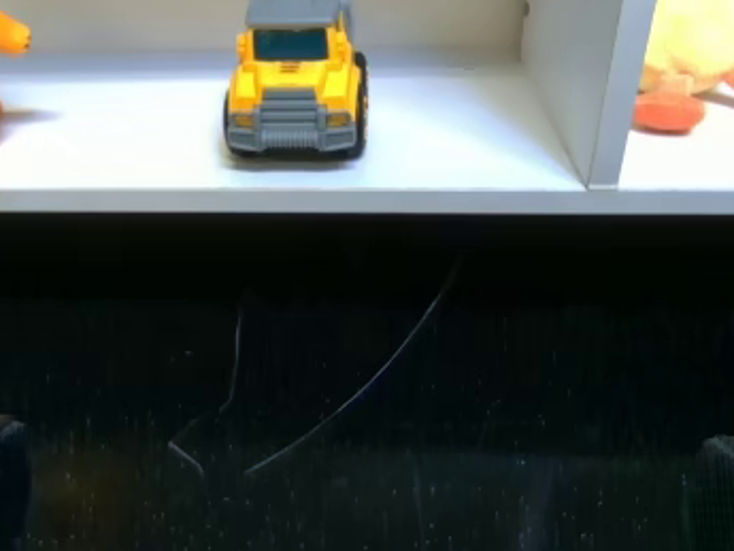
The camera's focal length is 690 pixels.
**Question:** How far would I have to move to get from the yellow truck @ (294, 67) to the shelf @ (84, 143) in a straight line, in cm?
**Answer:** 12.3 cm

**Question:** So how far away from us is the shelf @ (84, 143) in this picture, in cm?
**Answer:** 33.7 cm

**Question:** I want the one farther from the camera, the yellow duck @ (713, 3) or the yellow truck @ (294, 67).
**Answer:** The yellow duck

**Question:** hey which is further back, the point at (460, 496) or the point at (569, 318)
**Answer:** The point at (569, 318)

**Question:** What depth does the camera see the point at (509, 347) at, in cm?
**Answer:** 35.4 cm

